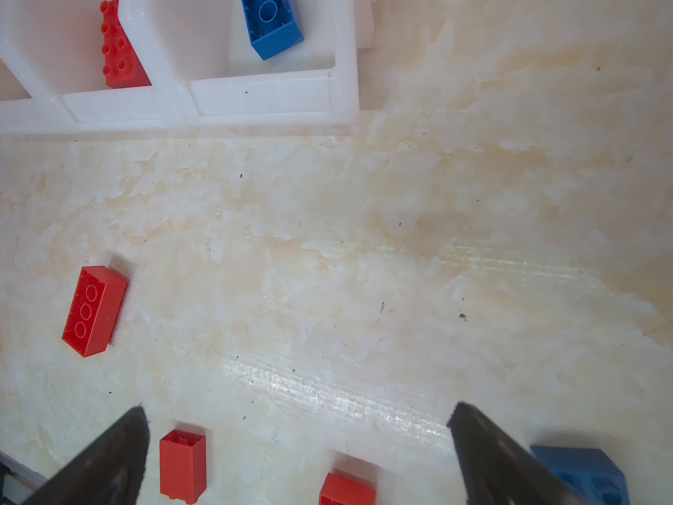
> how far away is the point at (x=637, y=468) from the camera in this shot
17.8 cm
> Is the point at (x=349, y=338) nearer the camera than the point at (x=109, y=346), or is it the reverse?
The point at (x=349, y=338)
> How far from the camera would you say the point at (x=423, y=494) is?
20.2 cm
> Estimate the distance from the camera to the point at (x=363, y=147).
20.7 cm
> Measure the straight-line distance from the point at (x=423, y=494) to the point at (x=363, y=147).
20.4 cm
